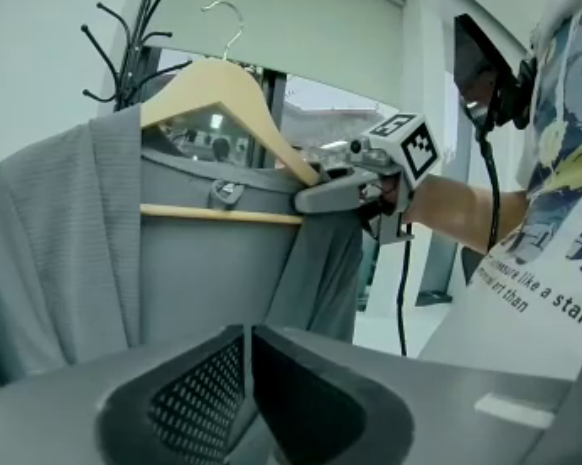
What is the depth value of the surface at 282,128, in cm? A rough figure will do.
129 cm
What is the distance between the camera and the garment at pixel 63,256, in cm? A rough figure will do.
17 cm
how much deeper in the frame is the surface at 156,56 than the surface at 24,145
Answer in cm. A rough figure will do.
33 cm
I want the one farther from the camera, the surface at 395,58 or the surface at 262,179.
the surface at 395,58
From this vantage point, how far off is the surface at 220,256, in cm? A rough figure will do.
26 cm
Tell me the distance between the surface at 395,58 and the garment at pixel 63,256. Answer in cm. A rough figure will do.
181 cm
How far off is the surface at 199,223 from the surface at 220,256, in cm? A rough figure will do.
4 cm
